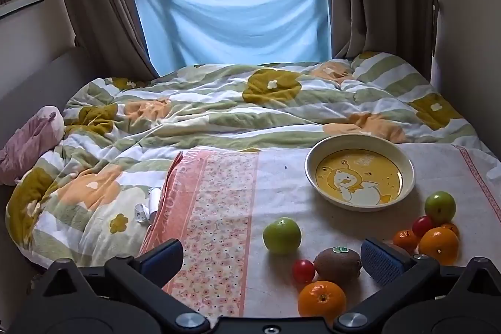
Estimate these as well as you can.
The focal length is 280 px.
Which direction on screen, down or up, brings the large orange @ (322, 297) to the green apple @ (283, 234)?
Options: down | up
up
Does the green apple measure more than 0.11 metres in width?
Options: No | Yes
No
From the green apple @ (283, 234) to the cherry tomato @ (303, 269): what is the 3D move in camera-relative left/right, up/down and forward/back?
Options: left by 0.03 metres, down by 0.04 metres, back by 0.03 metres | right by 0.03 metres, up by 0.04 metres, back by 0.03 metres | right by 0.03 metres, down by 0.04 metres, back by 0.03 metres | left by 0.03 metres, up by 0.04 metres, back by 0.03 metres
right by 0.03 metres, down by 0.04 metres, back by 0.03 metres
